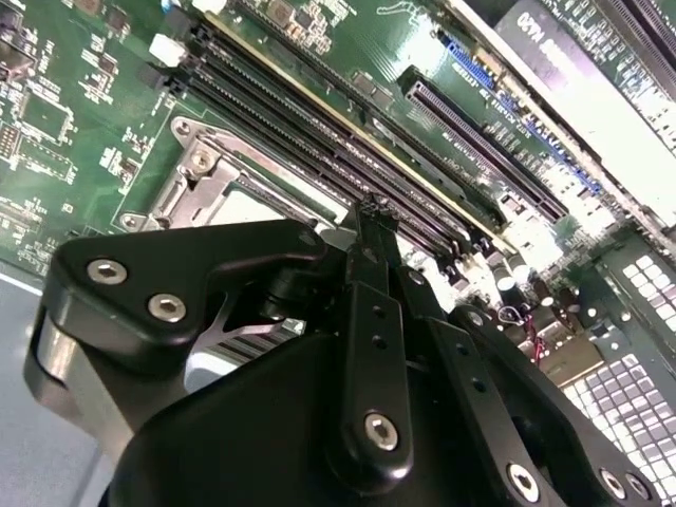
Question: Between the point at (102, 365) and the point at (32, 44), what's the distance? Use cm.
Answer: Roughly 13.9 centimetres

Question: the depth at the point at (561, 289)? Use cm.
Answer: Roughly 21.6 centimetres

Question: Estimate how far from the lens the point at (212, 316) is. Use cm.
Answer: Roughly 9.4 centimetres

